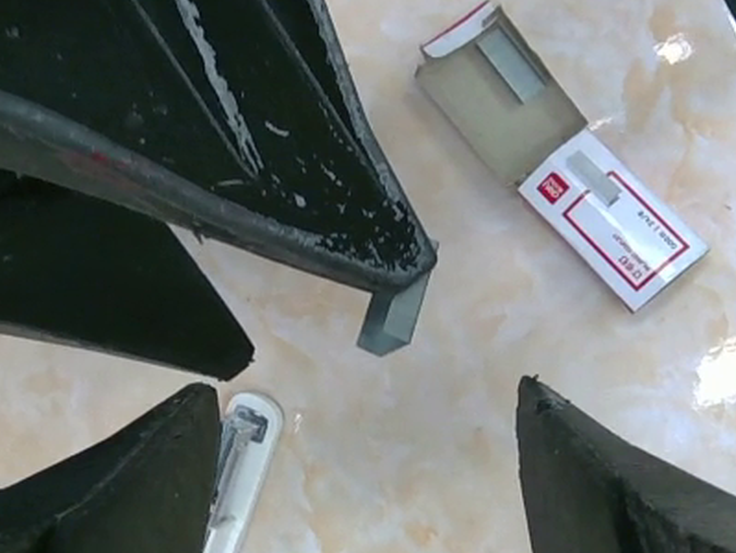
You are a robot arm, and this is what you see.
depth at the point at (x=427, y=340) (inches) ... 13.0
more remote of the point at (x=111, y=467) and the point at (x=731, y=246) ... point at (x=731, y=246)
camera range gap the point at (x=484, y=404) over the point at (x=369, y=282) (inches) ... 7.7
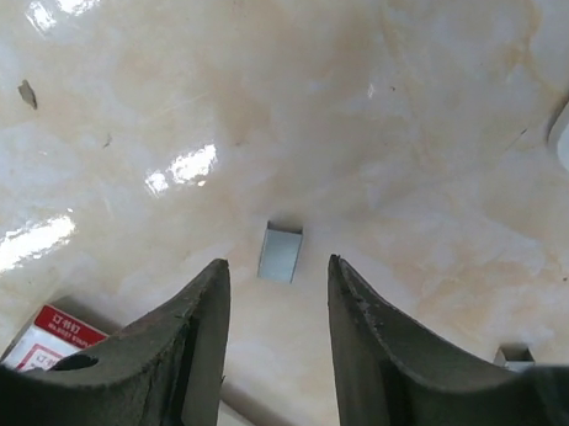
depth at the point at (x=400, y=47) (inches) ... 5.4
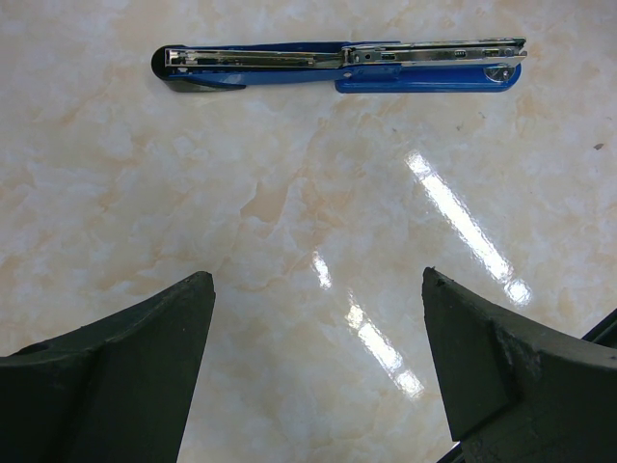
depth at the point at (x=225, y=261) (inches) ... 11.5
